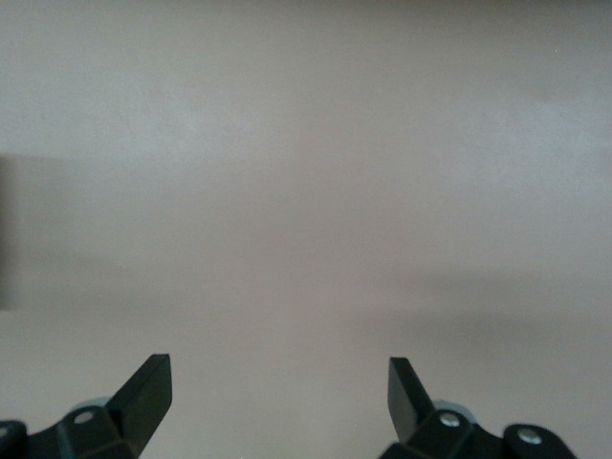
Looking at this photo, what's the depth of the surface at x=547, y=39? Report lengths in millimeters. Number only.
537
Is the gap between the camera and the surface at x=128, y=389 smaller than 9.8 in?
yes
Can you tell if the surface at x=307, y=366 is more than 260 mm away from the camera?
yes
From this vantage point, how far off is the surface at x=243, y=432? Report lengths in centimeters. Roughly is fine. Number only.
62
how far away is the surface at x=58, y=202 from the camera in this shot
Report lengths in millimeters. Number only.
587
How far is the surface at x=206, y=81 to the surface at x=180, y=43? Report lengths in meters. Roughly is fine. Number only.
0.07
